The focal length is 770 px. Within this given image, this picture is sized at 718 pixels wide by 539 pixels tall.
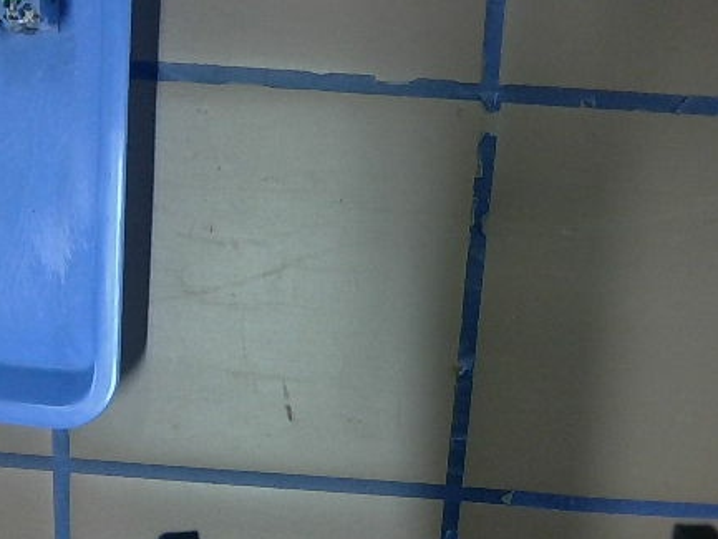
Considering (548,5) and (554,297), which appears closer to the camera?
(548,5)

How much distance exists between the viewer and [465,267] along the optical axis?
0.438 metres

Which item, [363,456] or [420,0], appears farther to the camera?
[363,456]

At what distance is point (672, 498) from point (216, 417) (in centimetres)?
28.1

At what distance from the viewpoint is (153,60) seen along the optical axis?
0.421 m

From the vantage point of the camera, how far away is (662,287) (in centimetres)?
43.5

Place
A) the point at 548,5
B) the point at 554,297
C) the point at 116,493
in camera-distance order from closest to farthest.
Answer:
the point at 548,5, the point at 554,297, the point at 116,493

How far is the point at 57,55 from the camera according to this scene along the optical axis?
42.2cm

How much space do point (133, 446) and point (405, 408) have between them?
0.168 m

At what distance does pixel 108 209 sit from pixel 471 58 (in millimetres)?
212

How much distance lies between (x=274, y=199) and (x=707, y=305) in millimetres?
255

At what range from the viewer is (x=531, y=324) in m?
0.444

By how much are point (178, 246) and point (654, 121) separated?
0.903ft

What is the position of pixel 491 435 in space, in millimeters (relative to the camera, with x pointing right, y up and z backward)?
(80, -100, -460)

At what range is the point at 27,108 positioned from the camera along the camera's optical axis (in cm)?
42.9

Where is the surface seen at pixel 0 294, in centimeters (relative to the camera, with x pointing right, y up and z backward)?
(-21.0, -1.5, -45.3)

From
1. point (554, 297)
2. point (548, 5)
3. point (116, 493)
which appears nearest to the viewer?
point (548, 5)

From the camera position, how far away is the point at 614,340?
0.443 metres

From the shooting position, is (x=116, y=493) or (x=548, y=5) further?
(x=116, y=493)

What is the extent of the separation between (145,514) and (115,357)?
4.60 inches

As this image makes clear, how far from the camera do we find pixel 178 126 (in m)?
0.429

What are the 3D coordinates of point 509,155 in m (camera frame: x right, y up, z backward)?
(0.084, 0.063, -0.423)

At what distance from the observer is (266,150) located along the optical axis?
0.429 metres
